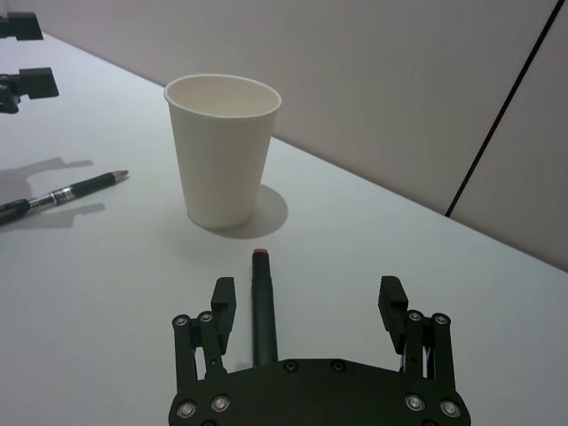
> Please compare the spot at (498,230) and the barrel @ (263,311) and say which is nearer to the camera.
The closer one is the barrel @ (263,311).
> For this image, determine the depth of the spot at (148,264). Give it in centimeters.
Roughly 27.2 centimeters.
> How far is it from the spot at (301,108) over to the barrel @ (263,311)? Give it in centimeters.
About 28.4 centimeters, straight-line.
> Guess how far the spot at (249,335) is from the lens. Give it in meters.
Approximately 0.238 meters.
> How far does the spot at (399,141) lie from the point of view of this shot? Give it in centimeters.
Approximately 38.3 centimeters.
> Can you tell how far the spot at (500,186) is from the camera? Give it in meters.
Somewhere near 0.343 meters.
